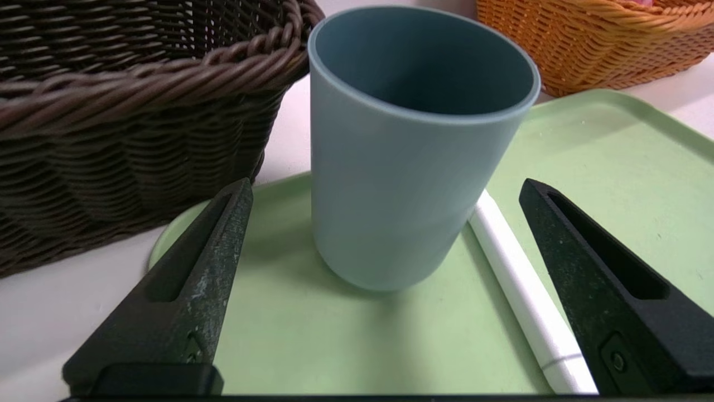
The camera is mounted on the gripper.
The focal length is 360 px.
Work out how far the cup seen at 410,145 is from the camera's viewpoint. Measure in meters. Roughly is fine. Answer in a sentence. Along the camera's viewing axis, the cup seen at 410,145 is 0.09 meters out.
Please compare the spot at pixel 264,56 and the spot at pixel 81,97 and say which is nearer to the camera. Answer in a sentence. From the camera's viewpoint, the closer of the spot at pixel 264,56 and the spot at pixel 81,97 is the spot at pixel 81,97.
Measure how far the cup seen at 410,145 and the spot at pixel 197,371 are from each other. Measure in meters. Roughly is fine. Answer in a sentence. In the real scene, the cup seen at 410,145 and the spot at pixel 197,371 are separated by 0.07 meters, point to point.
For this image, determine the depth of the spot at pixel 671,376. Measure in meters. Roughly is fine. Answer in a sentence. The distance from the camera to the spot at pixel 671,376 is 0.06 meters.
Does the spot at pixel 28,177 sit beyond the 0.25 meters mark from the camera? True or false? False
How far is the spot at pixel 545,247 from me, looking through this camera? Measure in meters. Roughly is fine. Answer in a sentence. The distance between the lens and the spot at pixel 545,247 is 0.11 meters.
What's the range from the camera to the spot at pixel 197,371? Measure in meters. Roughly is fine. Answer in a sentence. From the lens, the spot at pixel 197,371 is about 0.06 meters away.
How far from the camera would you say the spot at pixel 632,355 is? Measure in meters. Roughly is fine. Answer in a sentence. Looking through the camera, the spot at pixel 632,355 is about 0.07 meters away.
